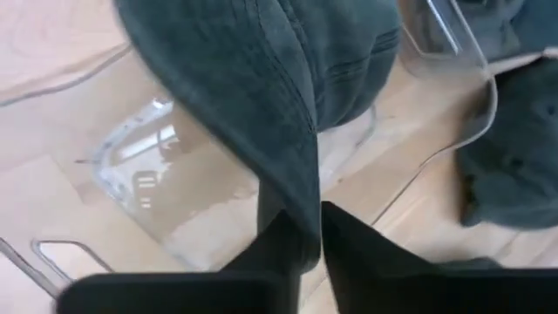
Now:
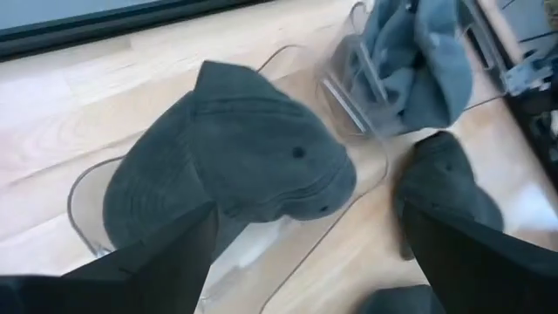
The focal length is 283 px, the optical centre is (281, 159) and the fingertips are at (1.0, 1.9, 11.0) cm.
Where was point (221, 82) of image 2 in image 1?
out of view
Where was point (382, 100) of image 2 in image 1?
[492, 1]
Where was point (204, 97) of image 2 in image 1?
out of view
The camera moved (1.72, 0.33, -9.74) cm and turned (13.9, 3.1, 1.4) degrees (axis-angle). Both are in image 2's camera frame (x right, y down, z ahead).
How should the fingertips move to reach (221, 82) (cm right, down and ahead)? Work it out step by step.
In image 1: out of view, so can't triangulate
Depth by eye ≈ 24.0 cm
Right of the camera = (x - centre x) * depth / focal length = (221 - 281) * 24.0 / 283 = -5.1 cm
Down from the camera = (y - centre y) * depth / focal length = (82 - 159) * 24.0 / 283 = -6.5 cm
Offset = (right, down, depth) - fingertips = (-5.1, -6.5, 24.0) - (1.0, 1.9, 11.0) = (-6.1, -8.4, 13.0) cm
Between the fingers? no
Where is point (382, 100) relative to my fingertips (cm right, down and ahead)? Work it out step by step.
In image 1: (492, 1)
Lens distortion: small
With the camera's turn undone = (492, 1) rotated by (-13.9, -3.1, -1.4) degrees = (448, 81)
Shift in x = 448 - 382 = 66 px
Pixels from centre = 448 - 281 = 167 px
Depth = (focal length * move right - pixels from centre * move ahead) / shift = (283 * 1.72 - 167 * (-9.74)) / 66 = (486.76 - (-1626.58)) / 66 = 2113.34 / 66 = 32.0 cm
Right of the camera = (x - centre x) * depth / focal length = (382 - 281) * 32.0 / 283 = 11.4 cm
Down from the camera = (y - centre y) * depth / focal length = (100 - 159) * 32.0 / 283 = -6.7 cm
Offset = (right, down, depth) - fingertips = (11.4, -6.7, 32.0) - (1.0, 1.9, 11.0) = (10.4, -8.6, 21.0) cm
Between the fingers? no
